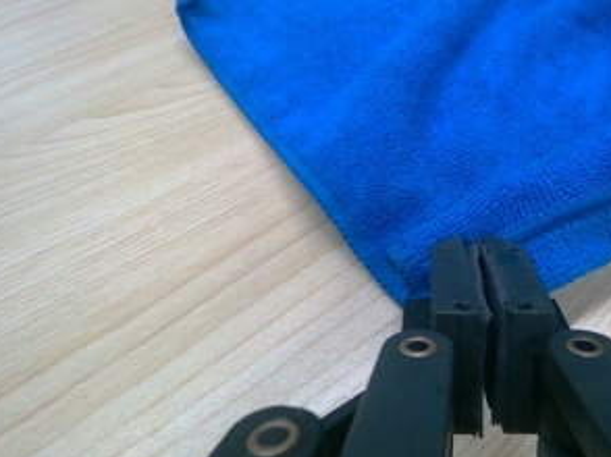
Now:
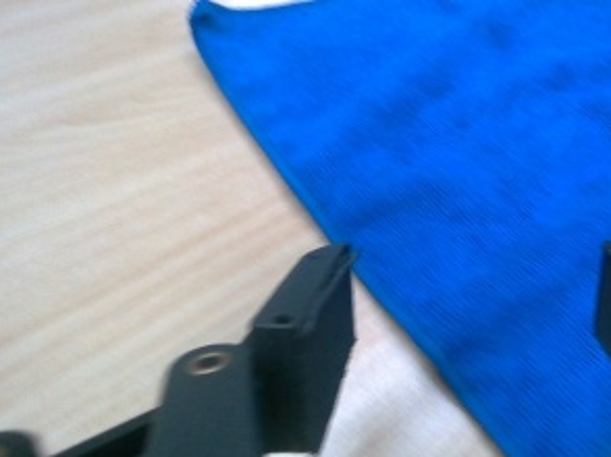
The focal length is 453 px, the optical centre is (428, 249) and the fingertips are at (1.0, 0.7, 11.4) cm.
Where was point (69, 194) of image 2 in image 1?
[95, 197]
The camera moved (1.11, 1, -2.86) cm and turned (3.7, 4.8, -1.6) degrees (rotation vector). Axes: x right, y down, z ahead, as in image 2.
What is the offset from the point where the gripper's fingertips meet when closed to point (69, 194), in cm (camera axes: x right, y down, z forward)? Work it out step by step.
Match in image 1: (95, 197)
Lens distortion: small
Corrected for the turn = (95, 197) rotated by (-3.7, -4.8, 1.6) degrees = (36, 214)
Shift in x = 36 − 69 = -33 px
Pixels from centre = 36 − 428 = -392 px
Depth = (focal length × move right − pixels from centre × move ahead) ÷ shift = (453 × 1.11 − (-392) × (-2.86)) ÷ (-33) = (502.83 − 1121.12) ÷ (-33) = -618.29 ÷ (-33) = 18.7 cm
Right of the camera ≈ -15.0 cm
Down from the camera ≈ -2.3 cm
Offset = (right, down, depth) − fingertips = (-15.0, -2.3, 18.7) − (1.0, 0.7, 11.4) = (-16.0, -3.0, 7.3) cm
Would the fingertips close on that exact spot? no
